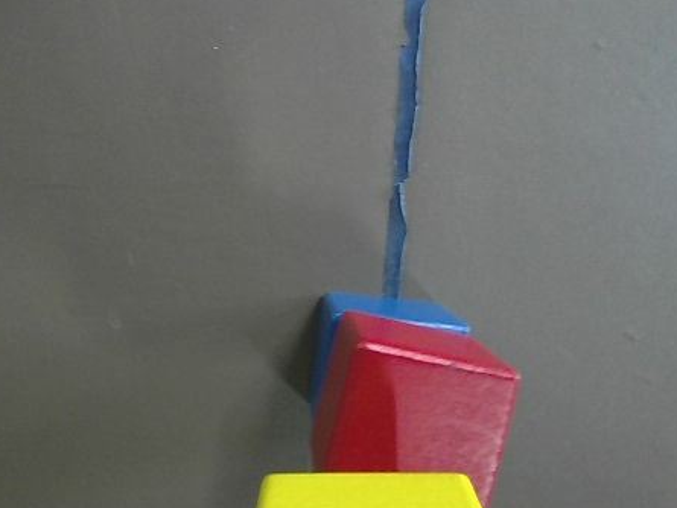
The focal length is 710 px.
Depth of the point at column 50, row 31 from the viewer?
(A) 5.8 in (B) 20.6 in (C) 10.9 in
C
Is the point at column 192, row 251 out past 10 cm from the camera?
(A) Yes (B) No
A
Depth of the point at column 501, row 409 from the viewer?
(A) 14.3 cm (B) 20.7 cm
B
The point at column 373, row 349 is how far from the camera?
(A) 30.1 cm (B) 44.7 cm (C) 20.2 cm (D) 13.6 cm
C
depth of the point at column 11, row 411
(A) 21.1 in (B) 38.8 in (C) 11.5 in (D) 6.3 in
C
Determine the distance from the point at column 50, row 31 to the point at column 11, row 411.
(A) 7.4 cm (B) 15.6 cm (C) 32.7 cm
B
